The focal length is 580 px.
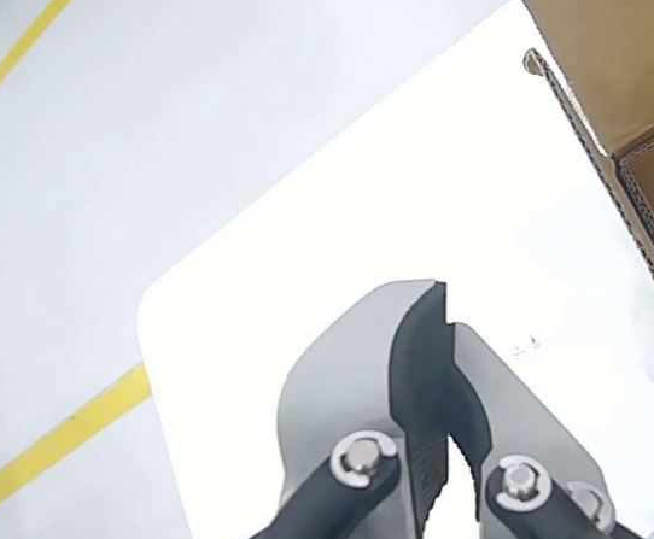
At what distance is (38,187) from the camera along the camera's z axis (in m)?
2.136

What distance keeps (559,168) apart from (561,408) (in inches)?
7.54

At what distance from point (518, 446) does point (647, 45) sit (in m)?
0.232

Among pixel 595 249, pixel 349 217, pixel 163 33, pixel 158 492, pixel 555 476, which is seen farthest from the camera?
pixel 163 33

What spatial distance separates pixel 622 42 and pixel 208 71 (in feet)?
5.290

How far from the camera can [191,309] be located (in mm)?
666

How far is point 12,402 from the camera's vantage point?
2.025 meters

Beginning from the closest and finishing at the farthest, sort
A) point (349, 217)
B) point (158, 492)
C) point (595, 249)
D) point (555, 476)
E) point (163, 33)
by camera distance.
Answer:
1. point (555, 476)
2. point (595, 249)
3. point (349, 217)
4. point (158, 492)
5. point (163, 33)

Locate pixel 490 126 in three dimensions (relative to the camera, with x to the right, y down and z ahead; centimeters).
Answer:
(13.8, -12.3, 49.0)

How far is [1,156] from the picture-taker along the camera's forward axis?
2.317 metres

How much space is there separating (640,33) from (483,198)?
24.4 centimetres

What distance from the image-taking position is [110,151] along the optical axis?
1.934 meters

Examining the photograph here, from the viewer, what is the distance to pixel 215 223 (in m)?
1.606

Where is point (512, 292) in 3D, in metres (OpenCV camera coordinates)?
(0.148, 0.017, 0.453)

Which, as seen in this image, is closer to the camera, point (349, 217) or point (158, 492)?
point (349, 217)

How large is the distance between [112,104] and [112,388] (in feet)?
2.852

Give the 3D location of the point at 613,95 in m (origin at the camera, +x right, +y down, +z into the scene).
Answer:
(0.133, -0.083, 0.259)

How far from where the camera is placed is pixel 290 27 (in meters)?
1.579

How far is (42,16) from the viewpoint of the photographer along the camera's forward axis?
2.325 meters

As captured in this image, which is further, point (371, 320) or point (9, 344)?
point (9, 344)

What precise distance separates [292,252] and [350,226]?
0.070 metres

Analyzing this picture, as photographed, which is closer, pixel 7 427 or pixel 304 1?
pixel 304 1

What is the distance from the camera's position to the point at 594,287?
0.414m
